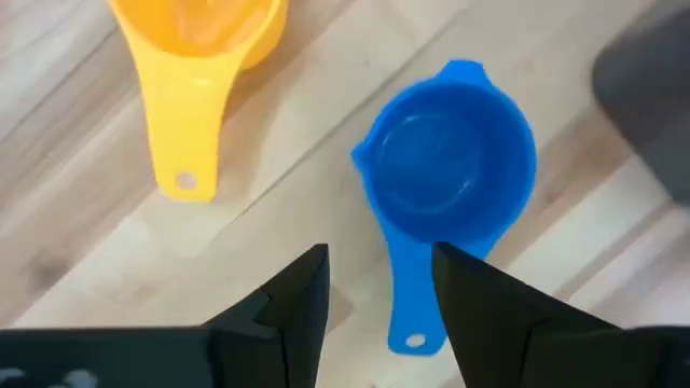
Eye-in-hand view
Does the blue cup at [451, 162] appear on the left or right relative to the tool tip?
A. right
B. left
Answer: A
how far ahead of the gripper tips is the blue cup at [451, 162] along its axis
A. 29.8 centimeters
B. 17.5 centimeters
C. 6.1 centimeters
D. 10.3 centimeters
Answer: D
